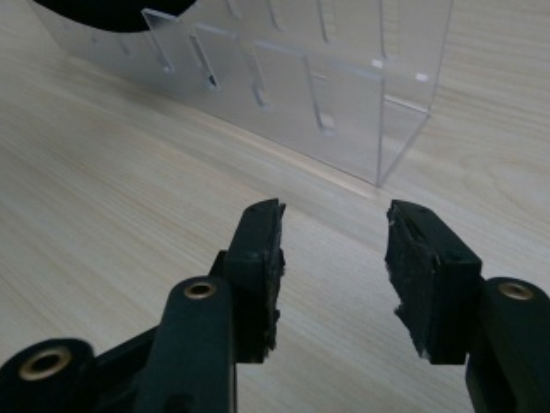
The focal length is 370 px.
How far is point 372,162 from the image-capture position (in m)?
0.18

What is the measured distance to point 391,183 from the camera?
19.1cm

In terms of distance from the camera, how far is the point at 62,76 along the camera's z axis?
0.30m

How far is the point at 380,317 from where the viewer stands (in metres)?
0.15

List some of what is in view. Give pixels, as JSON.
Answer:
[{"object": "clear rack", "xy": [308, 78]}]

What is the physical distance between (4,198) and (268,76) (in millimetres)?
179

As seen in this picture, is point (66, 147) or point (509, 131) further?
point (66, 147)

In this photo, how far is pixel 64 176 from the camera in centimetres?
23.7

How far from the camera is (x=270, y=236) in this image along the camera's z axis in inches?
3.28

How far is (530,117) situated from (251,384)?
7.88 inches

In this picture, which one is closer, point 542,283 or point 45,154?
point 542,283

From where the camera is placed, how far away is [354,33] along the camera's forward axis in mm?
203

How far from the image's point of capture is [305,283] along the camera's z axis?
0.553 ft

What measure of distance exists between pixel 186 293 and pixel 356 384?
10.0 cm

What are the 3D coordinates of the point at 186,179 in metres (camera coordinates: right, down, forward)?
(-0.050, -0.015, 0.218)

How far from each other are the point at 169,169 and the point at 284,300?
10.9 cm

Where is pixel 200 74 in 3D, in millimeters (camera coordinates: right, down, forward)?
(-42, -75, 215)

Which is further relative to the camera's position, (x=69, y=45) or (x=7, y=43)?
(x=7, y=43)
